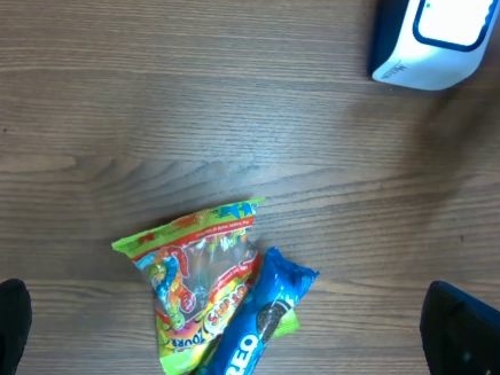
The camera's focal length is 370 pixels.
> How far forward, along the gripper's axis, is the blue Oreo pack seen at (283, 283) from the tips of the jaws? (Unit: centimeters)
Approximately 18.8cm
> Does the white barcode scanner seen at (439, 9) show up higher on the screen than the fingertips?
Yes
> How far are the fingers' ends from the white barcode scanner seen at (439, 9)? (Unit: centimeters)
Approximately 36.7cm
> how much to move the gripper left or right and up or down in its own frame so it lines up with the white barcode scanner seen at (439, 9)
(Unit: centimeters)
20.2cm right; 5.5cm up
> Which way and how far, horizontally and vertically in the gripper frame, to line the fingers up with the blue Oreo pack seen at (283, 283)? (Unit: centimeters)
5.7cm right; 17.0cm down
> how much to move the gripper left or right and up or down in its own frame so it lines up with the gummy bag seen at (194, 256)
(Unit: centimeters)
2.3cm left; 14.1cm down
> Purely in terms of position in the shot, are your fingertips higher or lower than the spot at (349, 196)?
Lower
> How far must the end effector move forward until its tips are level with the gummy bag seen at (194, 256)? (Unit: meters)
Approximately 0.191m
